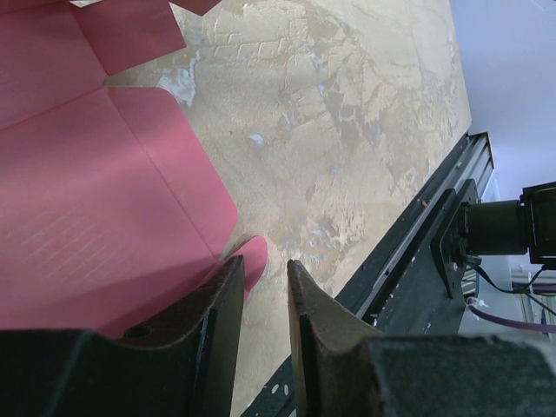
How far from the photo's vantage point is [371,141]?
0.270m

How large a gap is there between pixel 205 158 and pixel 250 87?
5.1cm

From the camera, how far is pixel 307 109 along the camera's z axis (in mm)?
208

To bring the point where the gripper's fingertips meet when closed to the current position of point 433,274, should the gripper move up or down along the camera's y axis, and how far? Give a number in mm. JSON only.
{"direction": "down", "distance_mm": 39}

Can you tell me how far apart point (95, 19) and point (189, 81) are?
0.040 metres

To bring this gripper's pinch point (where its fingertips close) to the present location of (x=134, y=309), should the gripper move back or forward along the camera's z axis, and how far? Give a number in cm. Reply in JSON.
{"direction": "back", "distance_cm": 3.2}

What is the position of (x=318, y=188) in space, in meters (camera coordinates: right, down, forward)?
(0.021, -0.014, 0.209)

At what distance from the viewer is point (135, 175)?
0.121m

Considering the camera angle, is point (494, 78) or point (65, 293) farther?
point (494, 78)

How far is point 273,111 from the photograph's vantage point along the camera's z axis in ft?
0.602

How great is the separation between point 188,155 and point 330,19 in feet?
0.551

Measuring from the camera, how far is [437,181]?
1.358ft

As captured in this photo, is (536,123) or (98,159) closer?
(98,159)

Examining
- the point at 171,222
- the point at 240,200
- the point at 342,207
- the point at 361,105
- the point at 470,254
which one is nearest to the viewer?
the point at 171,222

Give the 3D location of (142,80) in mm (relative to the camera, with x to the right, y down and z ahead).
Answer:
(-54, -50, 128)

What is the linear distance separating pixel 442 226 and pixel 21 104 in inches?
14.62

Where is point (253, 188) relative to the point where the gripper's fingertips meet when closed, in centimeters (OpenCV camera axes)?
(-0.7, -3.6, 1.9)

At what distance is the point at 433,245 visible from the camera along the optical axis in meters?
0.341

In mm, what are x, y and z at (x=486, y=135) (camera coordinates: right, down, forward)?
(373, -138, 615)

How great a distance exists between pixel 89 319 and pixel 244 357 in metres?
0.073

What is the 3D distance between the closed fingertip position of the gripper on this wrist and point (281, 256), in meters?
0.031

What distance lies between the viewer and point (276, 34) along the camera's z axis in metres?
0.192

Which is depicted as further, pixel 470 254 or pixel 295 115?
pixel 470 254

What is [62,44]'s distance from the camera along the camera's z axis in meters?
0.106

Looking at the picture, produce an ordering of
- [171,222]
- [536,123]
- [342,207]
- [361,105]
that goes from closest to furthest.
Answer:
[171,222]
[342,207]
[361,105]
[536,123]

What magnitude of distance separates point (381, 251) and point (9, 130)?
0.841 feet

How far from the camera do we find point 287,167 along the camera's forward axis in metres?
0.189
